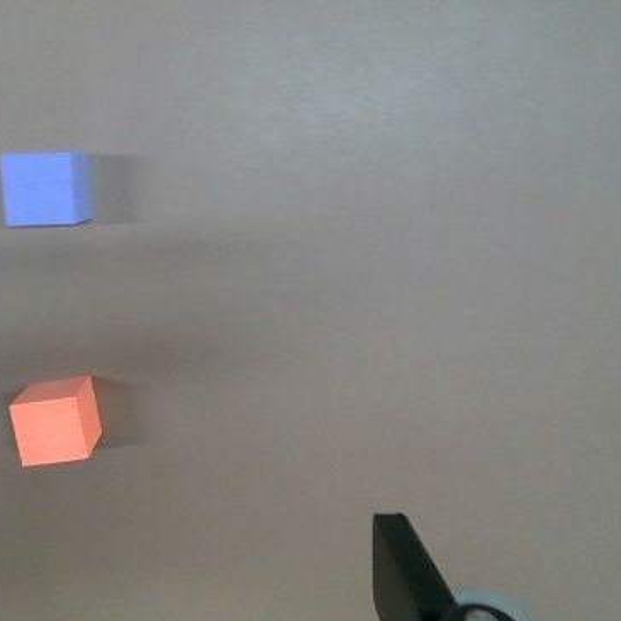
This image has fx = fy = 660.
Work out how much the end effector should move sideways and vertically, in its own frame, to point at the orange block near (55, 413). 13.5 cm to the left and 10.1 cm down.
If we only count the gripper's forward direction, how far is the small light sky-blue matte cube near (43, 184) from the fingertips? About 39.6 cm.
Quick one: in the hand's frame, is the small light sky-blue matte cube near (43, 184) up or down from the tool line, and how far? 10.1 cm up.
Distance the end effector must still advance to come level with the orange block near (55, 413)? About 41.5 cm.
